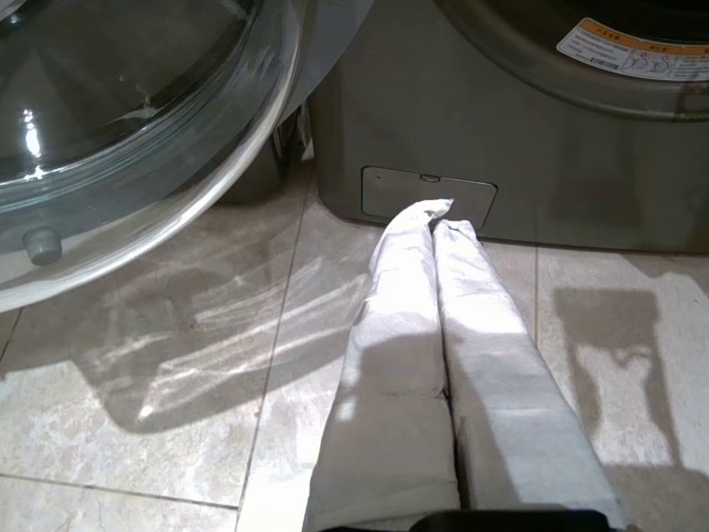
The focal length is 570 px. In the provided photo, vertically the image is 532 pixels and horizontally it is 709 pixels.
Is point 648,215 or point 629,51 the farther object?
point 648,215

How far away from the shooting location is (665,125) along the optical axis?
1.769 ft

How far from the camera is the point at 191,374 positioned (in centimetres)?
70.9

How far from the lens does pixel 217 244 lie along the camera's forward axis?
0.786 m

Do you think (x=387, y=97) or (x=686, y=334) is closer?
(x=387, y=97)

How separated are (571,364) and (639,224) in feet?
0.649

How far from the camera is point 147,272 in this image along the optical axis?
30.17 inches

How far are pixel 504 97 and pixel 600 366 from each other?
0.379 meters

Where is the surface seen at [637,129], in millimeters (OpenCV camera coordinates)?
(281, -136, 549)

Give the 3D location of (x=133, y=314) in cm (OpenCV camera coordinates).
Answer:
(-28.3, 6.3, 74.1)

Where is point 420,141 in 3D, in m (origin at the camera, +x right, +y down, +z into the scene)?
(0.072, -0.135, 0.612)

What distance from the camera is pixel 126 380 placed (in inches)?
27.81

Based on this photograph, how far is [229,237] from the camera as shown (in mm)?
791

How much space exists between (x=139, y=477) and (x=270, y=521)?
16.1 cm

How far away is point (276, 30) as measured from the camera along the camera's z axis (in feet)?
1.188

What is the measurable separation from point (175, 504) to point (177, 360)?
169 millimetres

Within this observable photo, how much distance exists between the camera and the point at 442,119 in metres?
0.575

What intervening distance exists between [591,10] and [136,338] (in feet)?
2.047

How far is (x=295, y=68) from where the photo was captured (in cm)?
38.3

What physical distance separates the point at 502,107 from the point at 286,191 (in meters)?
0.368

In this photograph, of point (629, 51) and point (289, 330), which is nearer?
point (629, 51)
